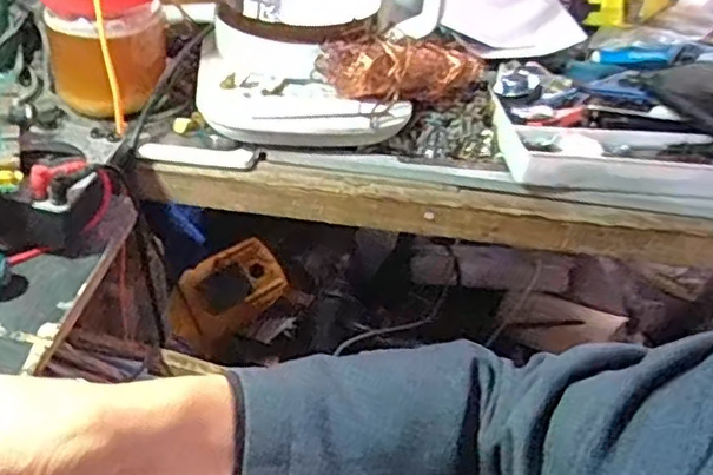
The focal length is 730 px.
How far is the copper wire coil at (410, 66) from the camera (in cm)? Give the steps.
Edge pixels: (314, 65), (482, 74)
Real size ≈ 13.3 cm
Apparent size = √((482 - 314)² + (74 - 65)²) = 168 px
Depth = focal length × real size / apparent size = 730 × 13.3 / 168 = 57.8 cm
